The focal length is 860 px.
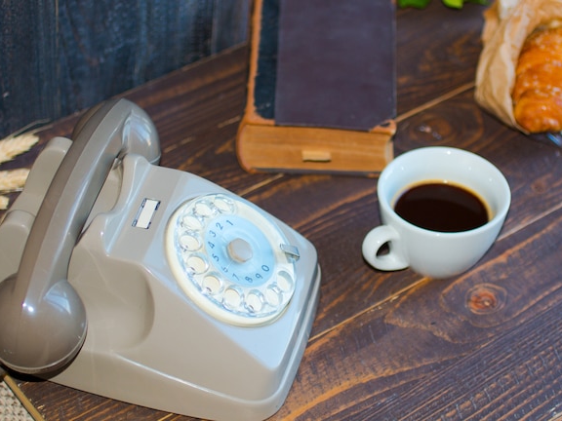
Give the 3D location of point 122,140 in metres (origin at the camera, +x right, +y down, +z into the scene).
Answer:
(-0.13, -0.06, 0.73)

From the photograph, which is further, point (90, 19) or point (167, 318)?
point (90, 19)

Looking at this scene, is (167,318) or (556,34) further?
(556,34)

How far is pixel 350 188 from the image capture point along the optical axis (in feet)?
3.09

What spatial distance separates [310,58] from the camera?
95 cm

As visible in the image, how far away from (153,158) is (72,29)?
24 cm

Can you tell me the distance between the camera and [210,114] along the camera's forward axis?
101 cm

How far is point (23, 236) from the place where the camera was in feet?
2.29

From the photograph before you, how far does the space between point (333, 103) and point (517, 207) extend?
229mm

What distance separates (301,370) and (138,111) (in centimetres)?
28

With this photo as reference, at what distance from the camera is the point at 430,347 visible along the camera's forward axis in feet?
2.64

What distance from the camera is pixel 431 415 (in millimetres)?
756

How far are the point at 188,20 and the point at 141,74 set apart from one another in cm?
9

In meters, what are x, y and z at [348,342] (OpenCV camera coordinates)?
(0.06, 0.12, 0.81)

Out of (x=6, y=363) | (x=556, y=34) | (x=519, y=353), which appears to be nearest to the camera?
(x=6, y=363)

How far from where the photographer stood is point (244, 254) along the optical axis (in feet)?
2.36

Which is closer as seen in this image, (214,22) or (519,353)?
(519,353)

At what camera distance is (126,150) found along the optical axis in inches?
29.4

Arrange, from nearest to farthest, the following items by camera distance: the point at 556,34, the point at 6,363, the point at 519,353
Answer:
the point at 6,363 → the point at 519,353 → the point at 556,34

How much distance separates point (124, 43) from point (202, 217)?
35cm

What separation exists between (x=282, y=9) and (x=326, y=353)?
16.6 inches

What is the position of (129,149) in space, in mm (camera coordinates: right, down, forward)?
(-132, -53, 750)

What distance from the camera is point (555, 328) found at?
0.82 m
